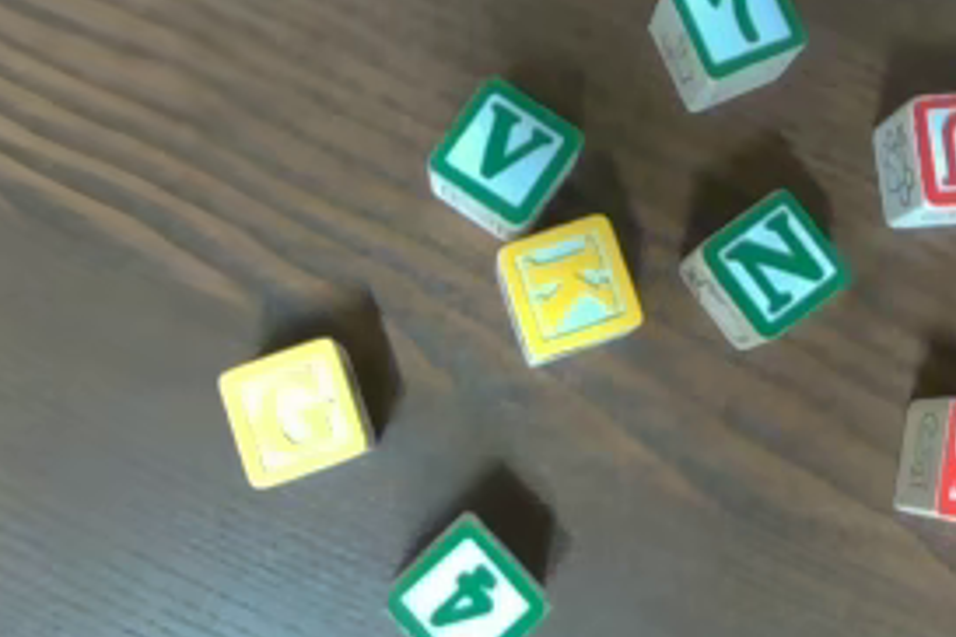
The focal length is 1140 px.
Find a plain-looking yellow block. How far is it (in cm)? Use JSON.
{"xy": [285, 393], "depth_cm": 28.2}
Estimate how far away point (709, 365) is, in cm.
31.6
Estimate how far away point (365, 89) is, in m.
0.327
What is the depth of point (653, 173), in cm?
32.5
